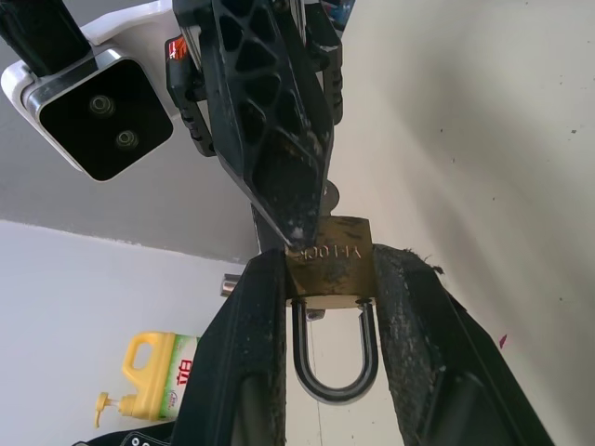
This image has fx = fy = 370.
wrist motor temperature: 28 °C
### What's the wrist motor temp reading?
It's reading 28 °C.

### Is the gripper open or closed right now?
It's closed on an object.

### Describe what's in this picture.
A dark gripper is holding a padlock between its fingers over a pale surface, with a yellow jug with a pump top lying in view at the lower left.

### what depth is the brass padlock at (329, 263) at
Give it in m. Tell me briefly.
Seen from the camera, the brass padlock at (329, 263) lies at a depth of 0.093m.

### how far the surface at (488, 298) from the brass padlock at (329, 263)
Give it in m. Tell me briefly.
distance from the surface at (488, 298) to the brass padlock at (329, 263) is roughly 0.122m

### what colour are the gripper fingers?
They're black.

